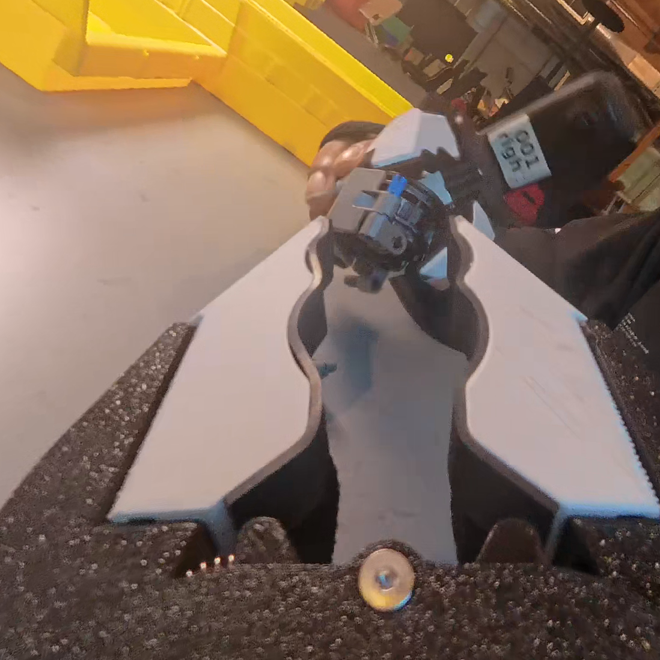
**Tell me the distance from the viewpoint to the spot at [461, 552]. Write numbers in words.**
twenty-five centimetres

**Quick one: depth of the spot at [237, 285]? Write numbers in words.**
eleven centimetres

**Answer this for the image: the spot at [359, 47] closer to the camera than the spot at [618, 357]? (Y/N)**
N

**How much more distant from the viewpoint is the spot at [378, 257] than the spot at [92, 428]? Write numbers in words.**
eight centimetres

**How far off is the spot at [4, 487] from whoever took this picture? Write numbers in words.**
seventeen centimetres

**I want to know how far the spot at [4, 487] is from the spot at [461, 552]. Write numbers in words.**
nineteen centimetres

